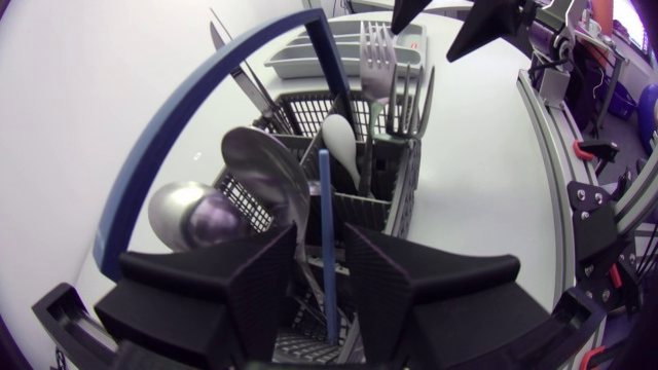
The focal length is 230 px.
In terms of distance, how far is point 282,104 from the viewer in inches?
9.98

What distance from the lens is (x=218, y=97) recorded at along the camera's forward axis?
23.43 inches

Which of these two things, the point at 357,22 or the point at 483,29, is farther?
the point at 357,22

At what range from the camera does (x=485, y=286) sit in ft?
0.124

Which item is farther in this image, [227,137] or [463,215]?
[463,215]

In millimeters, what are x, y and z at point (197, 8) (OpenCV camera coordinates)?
(-426, -558, 594)

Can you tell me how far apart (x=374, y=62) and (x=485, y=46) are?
563 millimetres

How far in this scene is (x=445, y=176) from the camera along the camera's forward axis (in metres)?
0.262

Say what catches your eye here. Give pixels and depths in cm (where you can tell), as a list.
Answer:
- thin blue utensil handle [324, 206]
- large spoon [257, 163]: 11.1 cm

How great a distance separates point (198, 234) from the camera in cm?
10.8

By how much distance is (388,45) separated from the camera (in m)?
0.136

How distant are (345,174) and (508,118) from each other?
12.23 inches

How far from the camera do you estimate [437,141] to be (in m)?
0.298

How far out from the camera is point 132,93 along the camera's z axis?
1.575ft

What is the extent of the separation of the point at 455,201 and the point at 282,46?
1.757ft

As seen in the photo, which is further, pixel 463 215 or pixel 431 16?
pixel 431 16

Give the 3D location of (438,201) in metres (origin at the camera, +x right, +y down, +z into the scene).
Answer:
(0.138, 0.040, 0.244)
